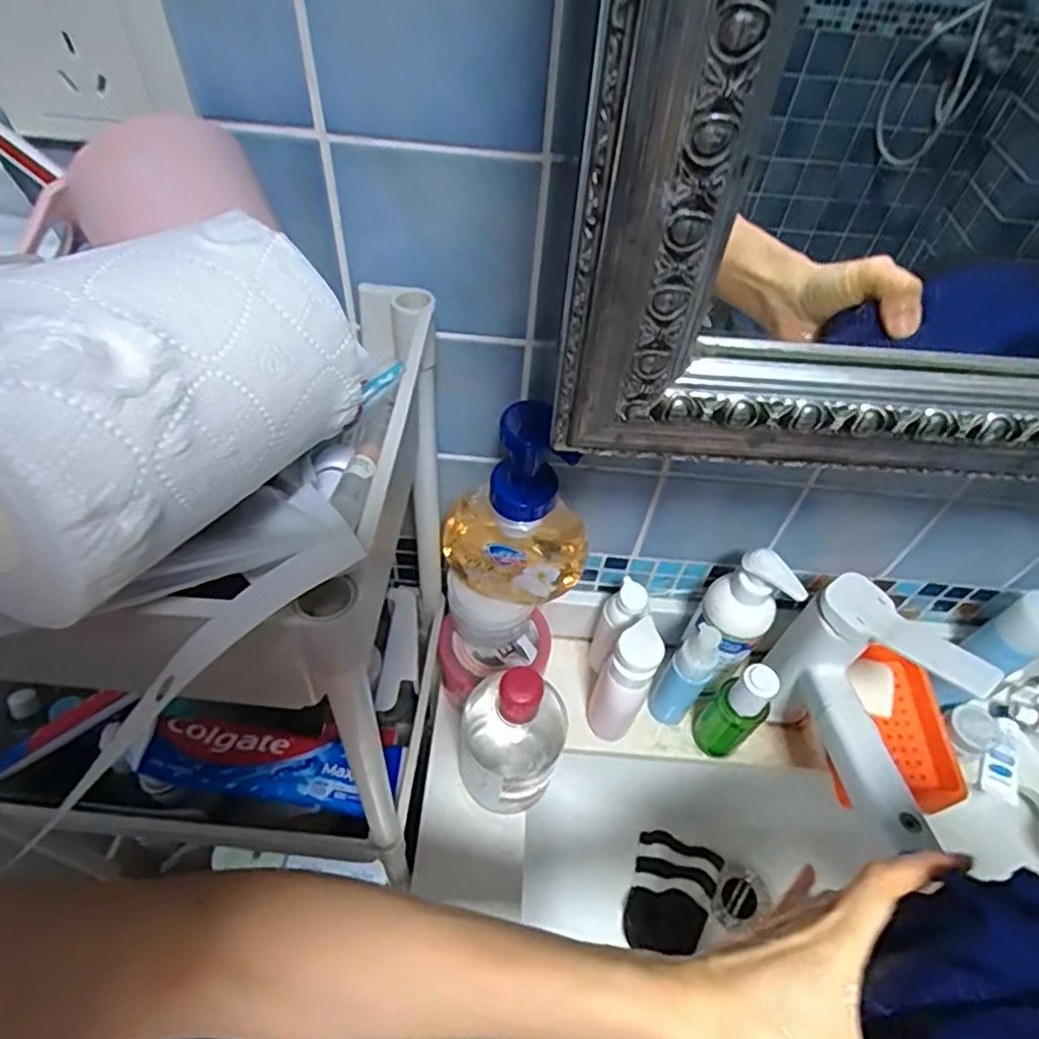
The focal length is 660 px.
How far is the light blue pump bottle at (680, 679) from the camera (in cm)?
52.3
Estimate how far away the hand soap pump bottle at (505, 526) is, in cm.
45.3
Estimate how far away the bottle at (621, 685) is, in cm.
51.7
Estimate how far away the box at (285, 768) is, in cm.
44.4
